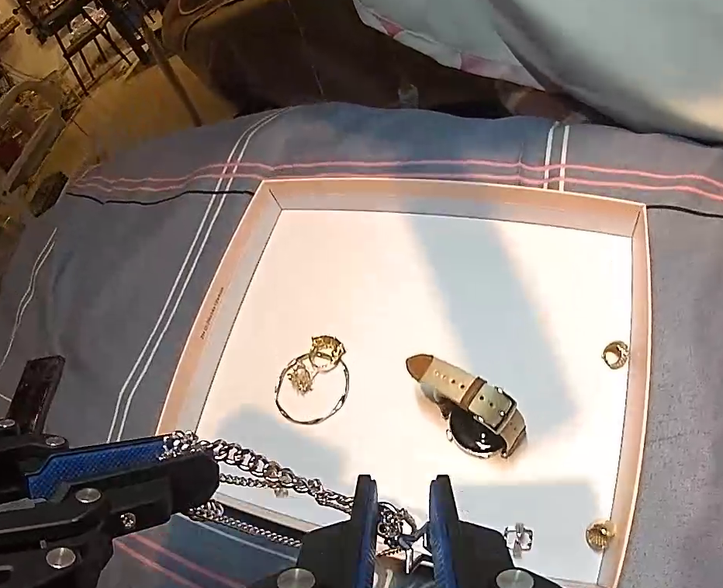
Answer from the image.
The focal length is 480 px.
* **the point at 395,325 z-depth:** 0.319 metres
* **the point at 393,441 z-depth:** 0.278 metres
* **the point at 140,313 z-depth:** 0.408 metres
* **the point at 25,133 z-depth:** 0.857 metres
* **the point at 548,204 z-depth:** 0.309 metres
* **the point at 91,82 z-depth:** 3.171 metres
